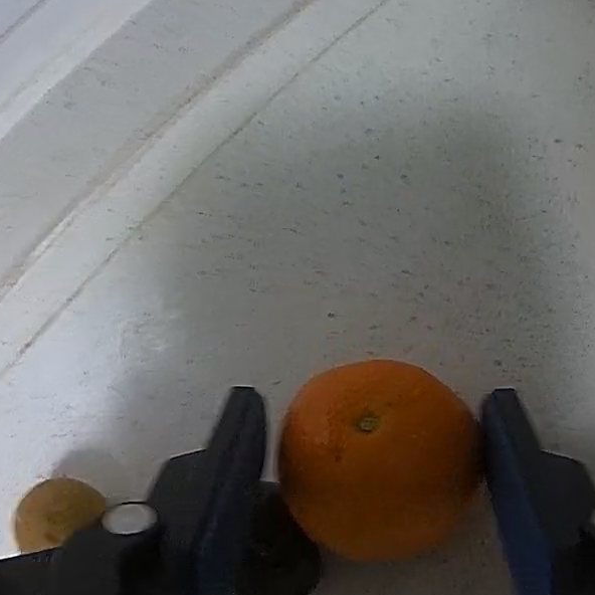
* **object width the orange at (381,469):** 37 millimeters
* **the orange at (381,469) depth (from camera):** 100 millimeters
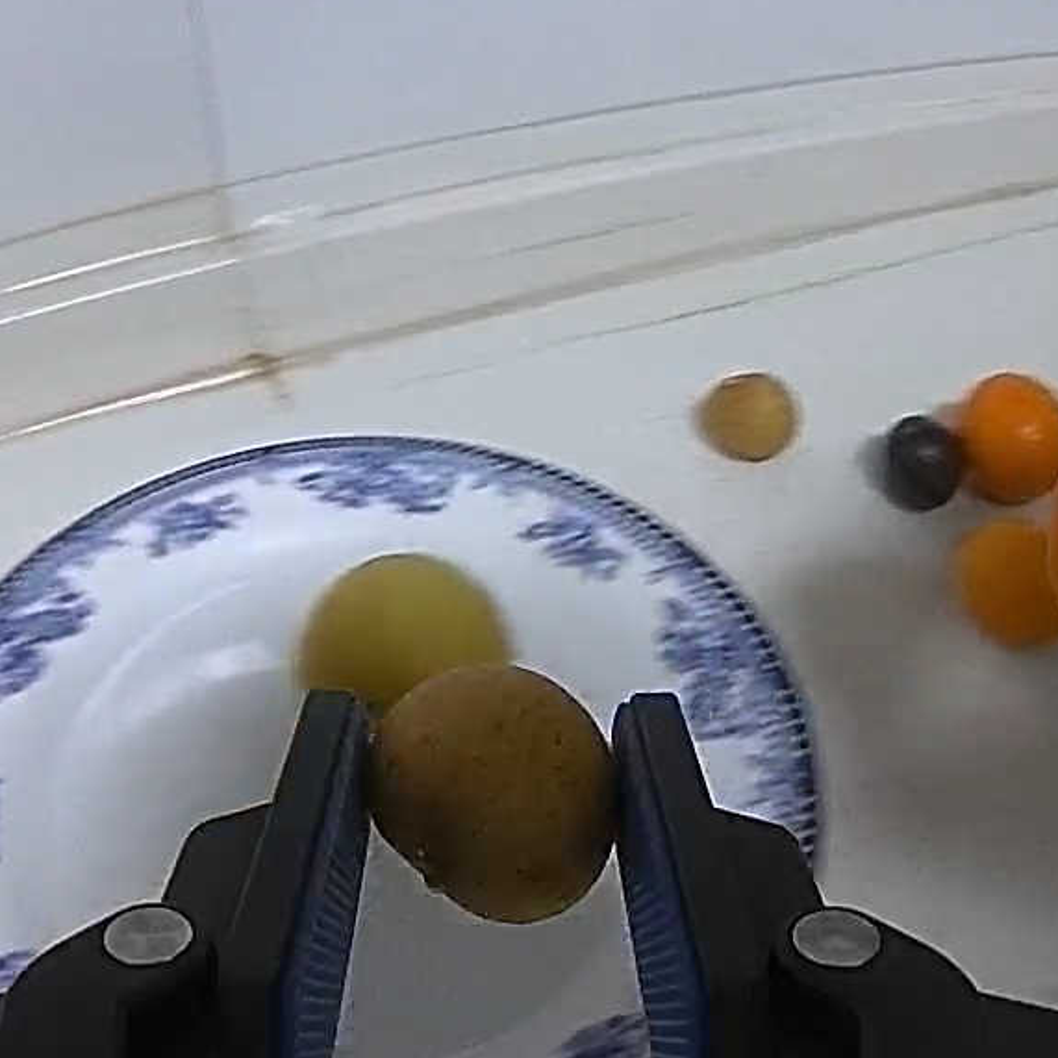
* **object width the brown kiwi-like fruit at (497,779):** 28 millimeters
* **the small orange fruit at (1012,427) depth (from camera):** 312 millimeters
